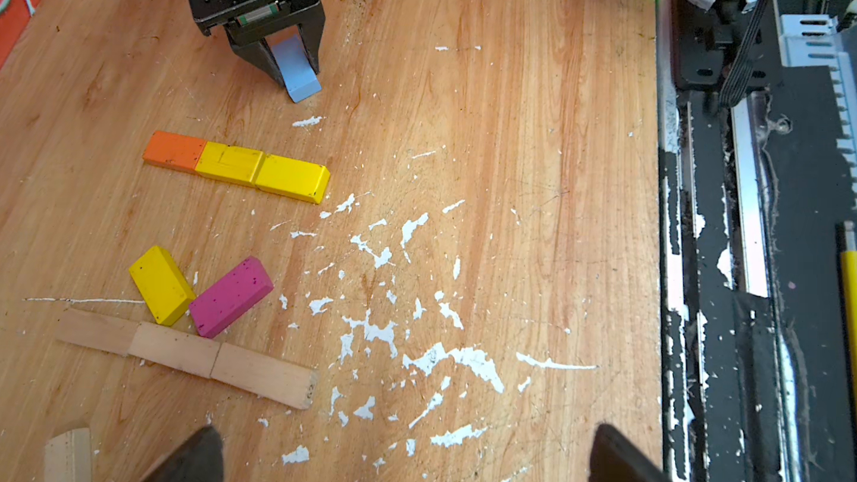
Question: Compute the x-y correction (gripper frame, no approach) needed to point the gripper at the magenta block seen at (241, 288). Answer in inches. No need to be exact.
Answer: The sideways and vertical offset from the gripper's axis to the magenta block seen at (241, 288) is 5in to the left and 4in down.

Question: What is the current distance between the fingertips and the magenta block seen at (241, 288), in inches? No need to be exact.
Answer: That's about 10in.

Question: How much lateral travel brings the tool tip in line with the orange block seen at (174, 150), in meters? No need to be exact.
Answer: For the orange block seen at (174, 150): 0.21m to the left.

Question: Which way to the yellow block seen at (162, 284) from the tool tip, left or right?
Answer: The answer is left.

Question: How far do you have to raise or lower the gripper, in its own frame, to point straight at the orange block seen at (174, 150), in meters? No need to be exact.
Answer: For the arm to point straight at the orange block seen at (174, 150), its up/down shift in gripper coordinates is 0.03m down.

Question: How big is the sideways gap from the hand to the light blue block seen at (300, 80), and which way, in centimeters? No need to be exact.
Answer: 10cm to the left to line up with the light blue block seen at (300, 80).

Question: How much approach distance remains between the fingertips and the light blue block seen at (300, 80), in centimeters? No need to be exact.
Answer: 32cm.

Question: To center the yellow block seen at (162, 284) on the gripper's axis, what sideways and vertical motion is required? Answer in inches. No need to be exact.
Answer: To center the yellow block seen at (162, 284) on the tool axis, the gripper moves 8in to the left and 4in down.

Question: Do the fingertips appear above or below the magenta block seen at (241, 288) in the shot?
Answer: In the shot, the fingertips are below the magenta block seen at (241, 288).

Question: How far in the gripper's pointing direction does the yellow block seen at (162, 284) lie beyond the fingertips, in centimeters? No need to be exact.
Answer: 21cm more.

